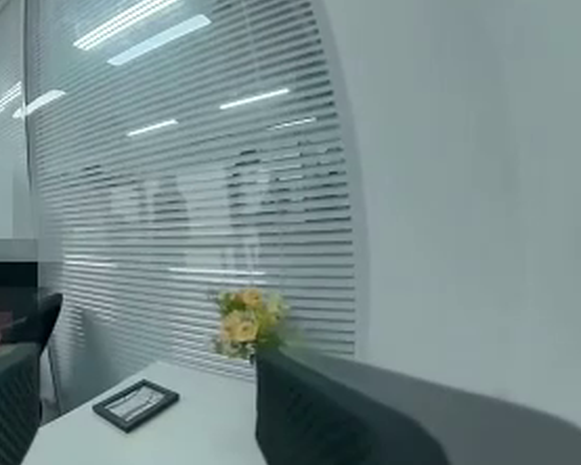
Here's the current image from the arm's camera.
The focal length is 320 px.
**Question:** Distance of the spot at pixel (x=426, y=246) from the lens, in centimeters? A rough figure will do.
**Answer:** 64

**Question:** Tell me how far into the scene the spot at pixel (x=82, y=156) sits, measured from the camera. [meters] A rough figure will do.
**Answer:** 0.84

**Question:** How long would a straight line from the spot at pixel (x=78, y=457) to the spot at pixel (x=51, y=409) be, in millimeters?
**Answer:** 957

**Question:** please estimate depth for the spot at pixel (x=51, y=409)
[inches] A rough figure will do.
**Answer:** 40

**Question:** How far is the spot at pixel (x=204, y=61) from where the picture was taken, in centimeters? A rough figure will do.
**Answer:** 70

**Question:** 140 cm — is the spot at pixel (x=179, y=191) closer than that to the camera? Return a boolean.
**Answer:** True

